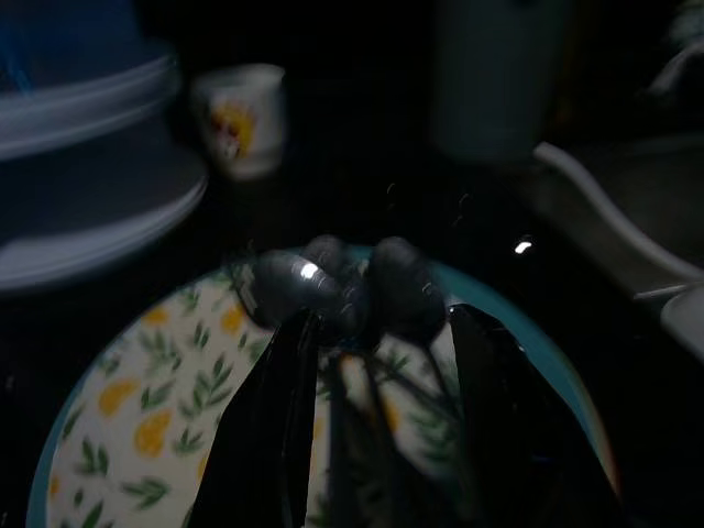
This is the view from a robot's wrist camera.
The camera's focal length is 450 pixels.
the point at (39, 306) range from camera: 27.8 centimeters
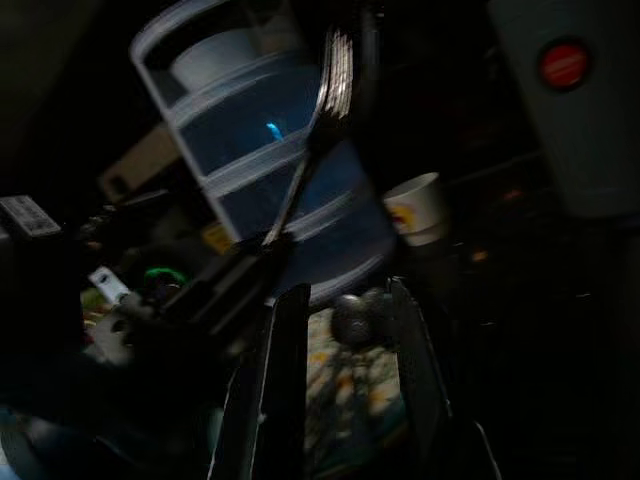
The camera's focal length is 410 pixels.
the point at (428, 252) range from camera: 54.1 centimeters
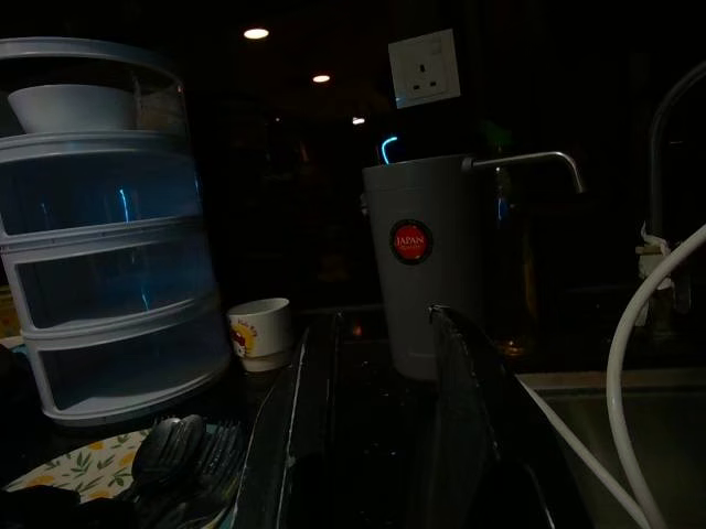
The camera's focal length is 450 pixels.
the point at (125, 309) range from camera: 50.9 centimeters
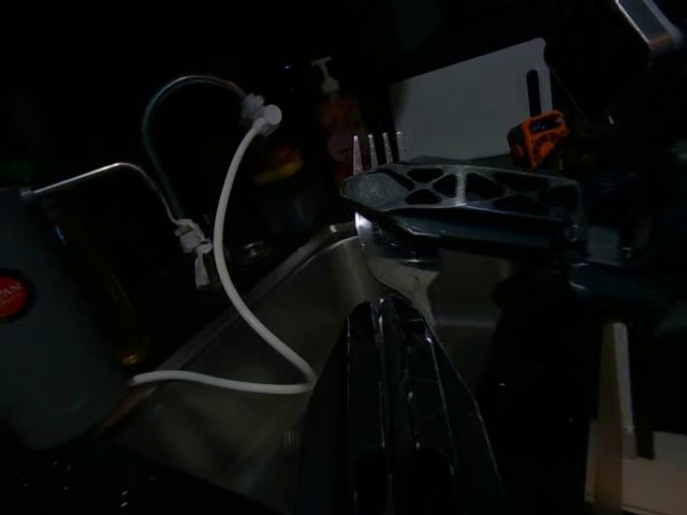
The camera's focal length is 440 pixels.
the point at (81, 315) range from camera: 44.1 centimeters
